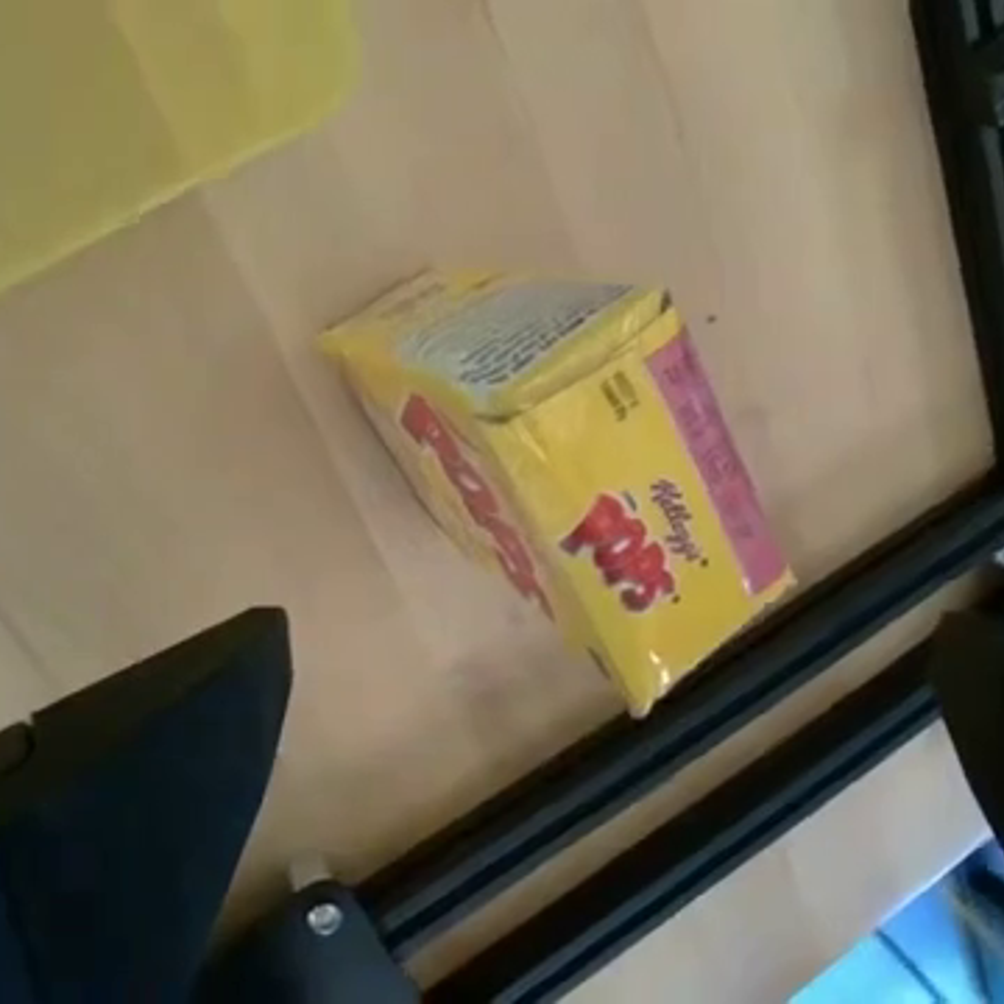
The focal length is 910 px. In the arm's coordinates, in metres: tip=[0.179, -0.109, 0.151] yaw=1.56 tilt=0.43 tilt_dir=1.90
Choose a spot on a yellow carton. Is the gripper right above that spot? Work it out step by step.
Yellow carton: at (570, 478)
Going straight down, the gripper lands at: (337, 443)
Error right in the picture ≈ 0.015 m
Error up in the picture ≈ 0.012 m (measured in the arm's xy plane; from this camera angle, the point appears below the landing spot)
Picture right, in the arm's axes = (cos(yaw), sin(yaw)) = (cos(1.56), sin(1.56)) = (0.011, 1.000)
Picture up, in the arm's axes = (-sin(yaw), cos(yaw)) = (-1.000, 0.011)
Move = error right × picture right + error up × picture up = 0.015 × (0.011, 1.000) + 0.012 × (-1.000, 0.011) = (-0.012, 0.015) m
New position = tip + move = (0.179, -0.109) + (-0.012, 0.015) = (0.167, -0.094) m
Length of the move = √((-0.012)² + 0.015²) = 0.019 m
Lined up (within 0.02 m)? 0.019 < 0.02, so yes
